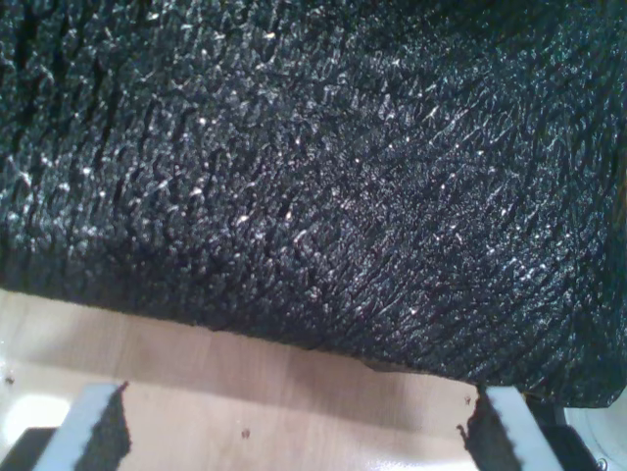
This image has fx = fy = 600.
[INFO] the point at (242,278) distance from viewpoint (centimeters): 21.6
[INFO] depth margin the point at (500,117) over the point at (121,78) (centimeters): 5.7
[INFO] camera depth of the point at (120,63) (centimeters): 21.4
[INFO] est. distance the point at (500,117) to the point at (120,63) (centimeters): 16.2
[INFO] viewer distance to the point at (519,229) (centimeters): 25.9
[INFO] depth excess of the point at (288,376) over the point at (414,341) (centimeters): 7.9
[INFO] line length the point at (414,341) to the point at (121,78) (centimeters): 14.7
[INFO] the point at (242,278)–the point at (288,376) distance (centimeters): 11.7
